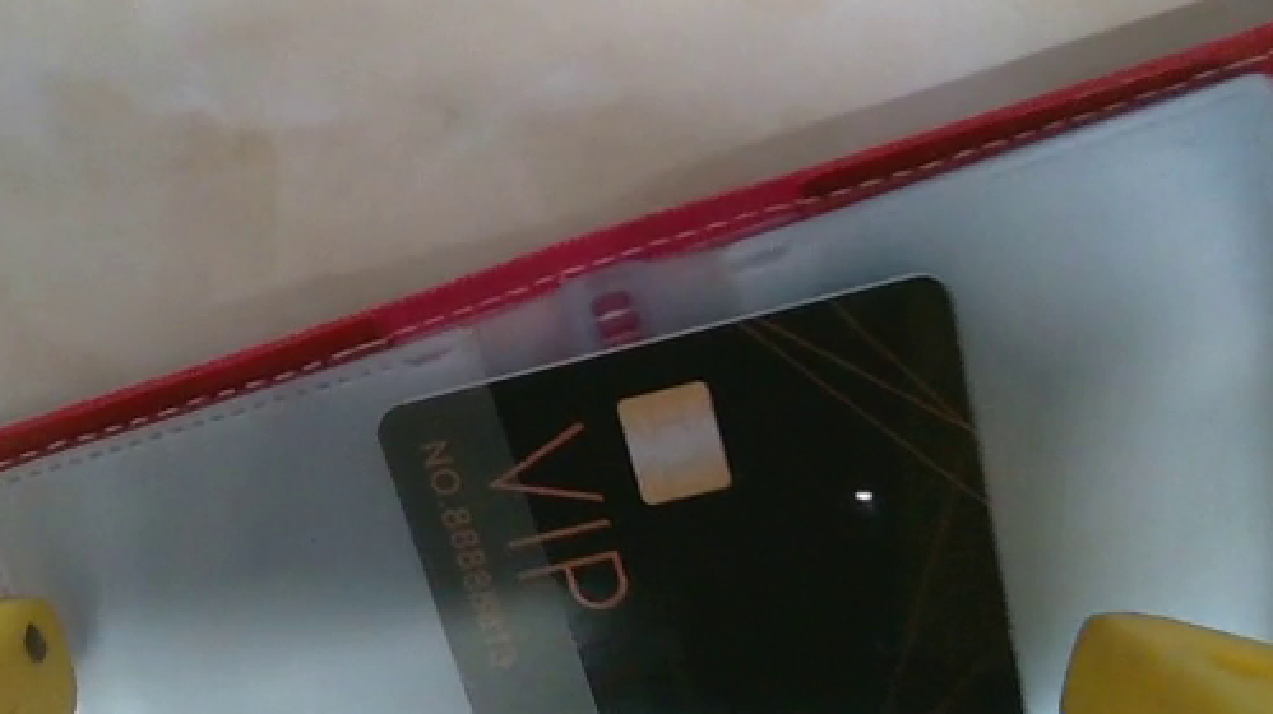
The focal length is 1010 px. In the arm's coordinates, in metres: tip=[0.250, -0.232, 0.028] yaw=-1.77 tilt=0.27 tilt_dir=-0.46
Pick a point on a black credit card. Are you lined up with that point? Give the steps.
Black credit card: pixel (710, 544)
Where the gripper would land: (563, 620)
Error right in the image ≈ 0.014 m
Error up in the image ≈ 0.009 m
Image right, in the arm's axes = (cos(yaw), sin(yaw)) = (cos(-1.77), sin(-1.77)) = (-0.198, -0.980)
Image up, in the arm's axes = (-sin(yaw), cos(yaw)) = (0.980, -0.198)
Move = error right · image right + error up · image up = 0.014 · (-0.198, -0.980) + 0.009 · (0.980, -0.198) = (0.006, -0.016) m
Target = tip + move = (0.250, -0.232) + (0.006, -0.016) = (0.256, -0.248) m
Distance to move = √(0.006² + (-0.016)²) = 0.017 m
Lined up (within 0.02 m)? 0.017 < 0.02, so yes
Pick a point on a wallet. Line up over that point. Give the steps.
Wallet: pixel (1156, 238)
Where the gripper would land: (563, 620)
Error right in the image ≈ 0.060 m
Error up in the image ≈ 0.039 m
Image right, in the arm's axes = (cos(yaw), sin(yaw)) = (cos(-1.77), sin(-1.77)) = (-0.198, -0.980)
Image up, in the arm's axes = (-sin(yaw), cos(yaw)) = (0.980, -0.198)
Move = error right · image right + error up · image up = 0.060 · (-0.198, -0.980) + 0.039 · (0.980, -0.198) = (0.026, -0.067) m
Target = tip + move = (0.250, -0.232) + (0.026, -0.067) = (0.276, -0.299) m
Distance to move = √(0.026² + (-0.067)²) = 0.072 m
Lined up already (within 0.02 m)? 0.072 ≥ 0.02, so no
